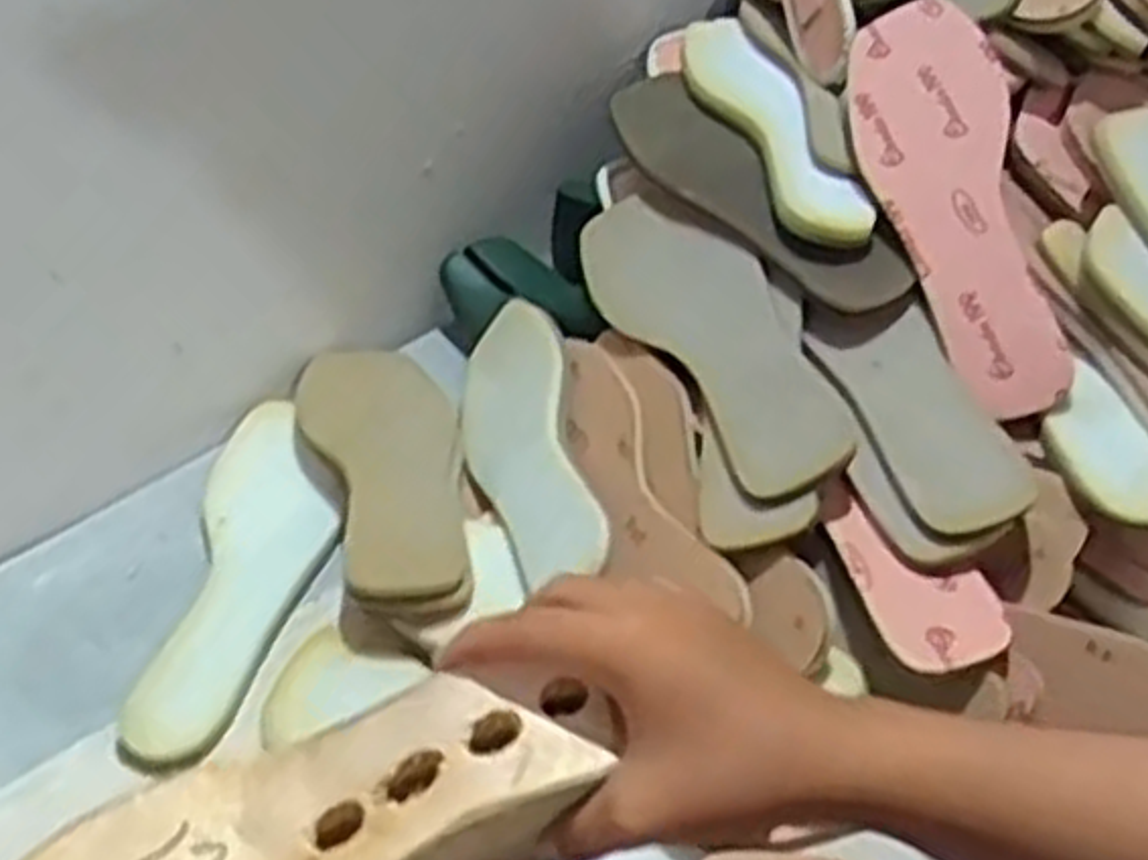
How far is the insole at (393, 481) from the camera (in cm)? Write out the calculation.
Edge pixels: (371, 349), (393, 612)
Real size ≈ 14.6 cm
Size in pixels = √((393 − 371)² + (612 − 349)²) = 264 px
Focal length ≈ 1360 px
Distance = focal length × real size ÷ size in pixels = 1360 × 14.6 ÷ 264 = 75.2 cm
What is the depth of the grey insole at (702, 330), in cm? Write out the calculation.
Edge pixels: (612, 206), (832, 473)
Real size ≈ 18.3 cm
Size in pixels = √((832 − 612)² + (473 − 206)²) = 346 px
Distance = focal length × real size ÷ size in pixels = 1360 × 18.3 ÷ 346 = 71.9 cm
